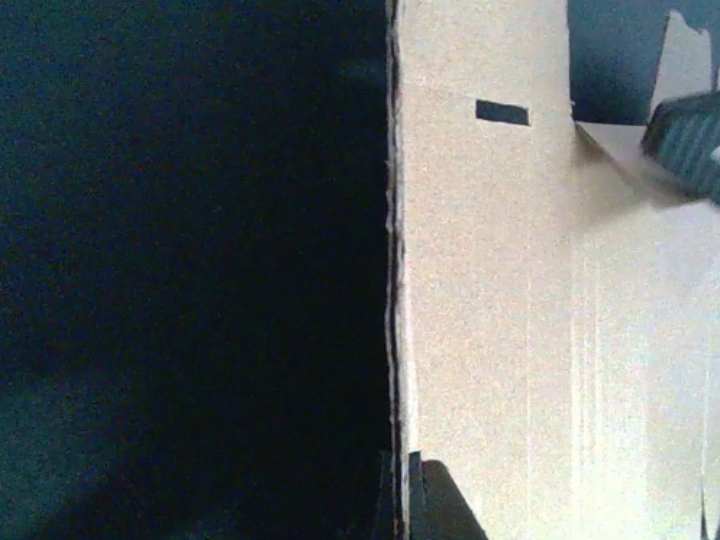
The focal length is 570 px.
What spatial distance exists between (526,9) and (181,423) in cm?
15.6

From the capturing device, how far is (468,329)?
0.511ft

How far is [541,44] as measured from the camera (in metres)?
0.183

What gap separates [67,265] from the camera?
89mm

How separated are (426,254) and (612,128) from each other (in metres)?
0.119

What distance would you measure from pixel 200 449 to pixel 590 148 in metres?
0.174

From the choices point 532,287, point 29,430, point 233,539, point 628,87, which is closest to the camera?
point 29,430

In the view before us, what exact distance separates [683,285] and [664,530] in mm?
118

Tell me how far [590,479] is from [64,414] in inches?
7.14

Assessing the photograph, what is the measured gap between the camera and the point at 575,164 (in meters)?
0.200

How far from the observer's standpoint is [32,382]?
0.086 meters

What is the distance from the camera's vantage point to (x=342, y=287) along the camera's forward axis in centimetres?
12.5

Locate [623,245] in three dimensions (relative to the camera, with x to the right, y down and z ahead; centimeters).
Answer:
(10.8, -1.0, 22.7)

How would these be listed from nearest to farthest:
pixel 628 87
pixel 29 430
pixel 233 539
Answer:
pixel 29 430 < pixel 233 539 < pixel 628 87

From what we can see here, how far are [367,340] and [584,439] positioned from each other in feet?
0.376

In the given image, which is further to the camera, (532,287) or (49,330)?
(532,287)

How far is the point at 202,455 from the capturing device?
0.336 ft

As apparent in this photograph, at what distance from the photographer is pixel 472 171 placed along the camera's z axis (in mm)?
158

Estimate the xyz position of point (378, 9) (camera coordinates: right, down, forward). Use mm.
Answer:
(5, -61, 135)

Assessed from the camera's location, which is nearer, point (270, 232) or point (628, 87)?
point (270, 232)

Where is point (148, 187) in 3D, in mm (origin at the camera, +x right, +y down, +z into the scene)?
(-35, -14, 98)

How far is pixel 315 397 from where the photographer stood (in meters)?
0.119

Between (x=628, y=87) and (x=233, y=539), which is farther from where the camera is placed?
(x=628, y=87)
